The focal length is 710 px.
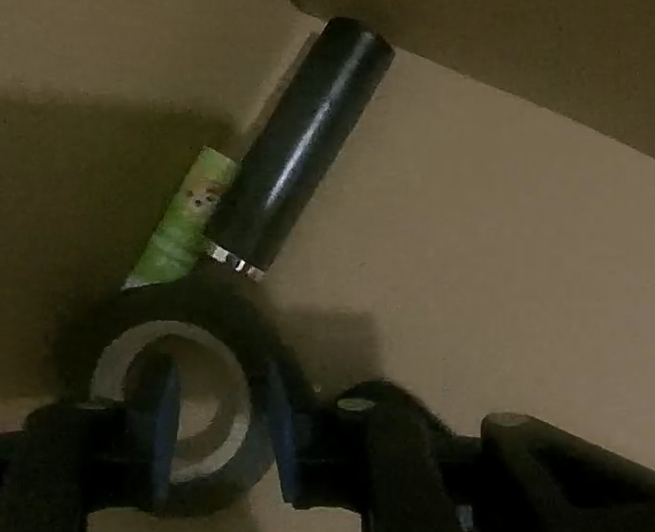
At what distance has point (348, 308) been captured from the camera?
0.197 m

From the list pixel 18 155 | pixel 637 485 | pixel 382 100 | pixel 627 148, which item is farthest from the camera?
pixel 382 100

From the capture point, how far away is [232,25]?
193 millimetres

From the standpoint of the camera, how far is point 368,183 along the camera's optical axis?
0.665ft

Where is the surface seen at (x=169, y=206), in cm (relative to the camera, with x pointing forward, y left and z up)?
(20.6, 4.7, 1.8)

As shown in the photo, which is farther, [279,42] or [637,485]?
[279,42]

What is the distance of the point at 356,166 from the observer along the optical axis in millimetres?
204

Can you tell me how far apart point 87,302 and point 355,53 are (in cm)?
10.5

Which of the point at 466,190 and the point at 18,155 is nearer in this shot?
the point at 18,155

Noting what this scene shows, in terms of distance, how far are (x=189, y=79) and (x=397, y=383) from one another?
0.101 metres

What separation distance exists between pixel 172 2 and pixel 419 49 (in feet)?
0.236

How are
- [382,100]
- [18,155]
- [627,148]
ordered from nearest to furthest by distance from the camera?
[18,155], [627,148], [382,100]

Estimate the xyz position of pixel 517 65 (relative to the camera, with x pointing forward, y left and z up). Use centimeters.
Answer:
(17.5, -5.0, 5.1)

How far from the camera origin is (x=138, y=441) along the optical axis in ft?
0.312

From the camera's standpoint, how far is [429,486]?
79 mm

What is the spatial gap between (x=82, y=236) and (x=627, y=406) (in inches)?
6.02

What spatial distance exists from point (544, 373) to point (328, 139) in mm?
87

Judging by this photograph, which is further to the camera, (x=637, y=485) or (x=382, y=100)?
(x=382, y=100)

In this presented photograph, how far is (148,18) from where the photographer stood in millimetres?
167

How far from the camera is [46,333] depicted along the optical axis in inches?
7.51

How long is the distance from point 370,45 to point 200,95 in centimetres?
5.1

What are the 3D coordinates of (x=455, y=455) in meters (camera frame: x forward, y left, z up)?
(0.093, -0.018, -0.026)

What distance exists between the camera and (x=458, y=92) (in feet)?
0.653
